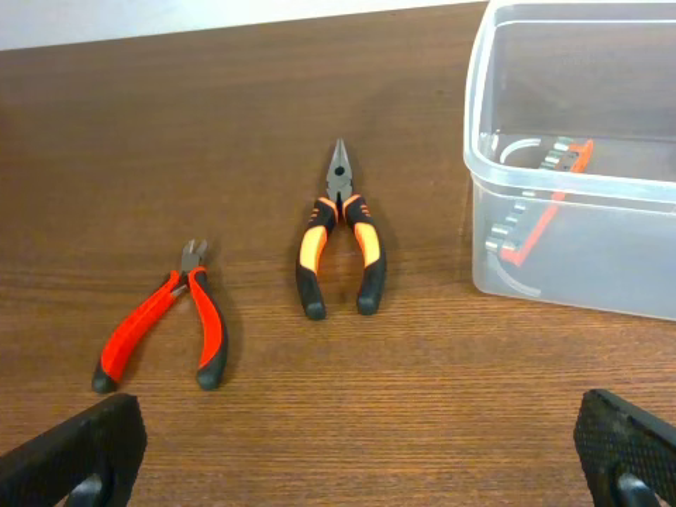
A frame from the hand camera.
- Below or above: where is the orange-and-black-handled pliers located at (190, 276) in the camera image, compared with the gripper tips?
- Above.
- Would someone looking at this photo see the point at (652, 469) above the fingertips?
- No.
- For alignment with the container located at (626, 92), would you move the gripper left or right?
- Right.
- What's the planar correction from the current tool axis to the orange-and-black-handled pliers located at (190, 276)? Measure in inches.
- 4.2 inches to the left / 2.5 inches down.
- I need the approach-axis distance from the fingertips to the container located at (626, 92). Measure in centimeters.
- About 26.4 centimeters.
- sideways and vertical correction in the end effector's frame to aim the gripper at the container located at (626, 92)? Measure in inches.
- 7.2 inches to the right / 1.4 inches up.
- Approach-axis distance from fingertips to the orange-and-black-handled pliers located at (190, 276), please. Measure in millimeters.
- About 176 millimeters.
